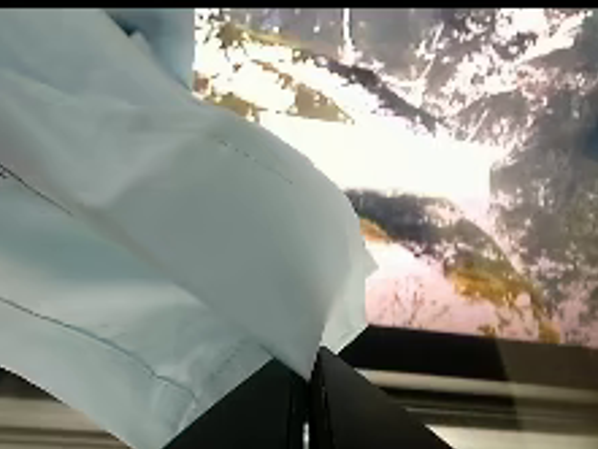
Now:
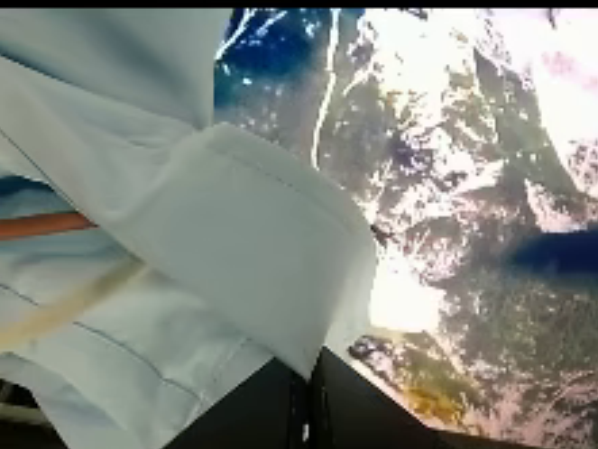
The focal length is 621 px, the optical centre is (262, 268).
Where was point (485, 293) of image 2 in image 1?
[552, 181]
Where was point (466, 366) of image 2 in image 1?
[527, 265]
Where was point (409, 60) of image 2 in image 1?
out of view
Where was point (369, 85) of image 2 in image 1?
out of view
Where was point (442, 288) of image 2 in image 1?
[501, 178]
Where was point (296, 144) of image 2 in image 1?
[323, 14]
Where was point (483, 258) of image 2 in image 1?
[551, 139]
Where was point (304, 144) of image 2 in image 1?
[333, 14]
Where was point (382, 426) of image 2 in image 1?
on the gripper
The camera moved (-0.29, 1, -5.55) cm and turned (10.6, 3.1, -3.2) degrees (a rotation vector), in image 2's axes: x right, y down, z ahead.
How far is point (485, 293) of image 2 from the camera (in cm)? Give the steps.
Match in image 1: (552, 181)
Lens distortion: small
Corrected for the turn = (552, 181) rotated by (-10.6, -3.1, 3.2) degrees = (511, 312)
Shift in x = 511 − 485 = 26 px
Pixels from centre = 511 − 262 = 249 px
Depth = (focal length × move right − pixels from centre × move ahead) ÷ shift = (621 × (-0.29) − 249 × (-5.55)) ÷ 26 = (-180.09 − (-1381.95)) ÷ 26 = 1201.86 ÷ 26 = 46.2 cm
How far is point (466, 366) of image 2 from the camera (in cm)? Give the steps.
Match in image 1: (527, 265)
Lens distortion: small
Corrected for the turn = (527, 265) rotated by (-10.6, -3.1, 3.2) degrees = (489, 394)
Shift in y = 394 − 366 = 28 px
Pixels from centre = 394 − 268 = 126 px
Depth = (focal length × move down − pixels from centre × move ahead) ÷ shift = (621 × 1 − 126 × (-5.55)) ÷ 28 = (621 − (-699.3)) ÷ 28 = 1320.3 ÷ 28 = 47.2 cm
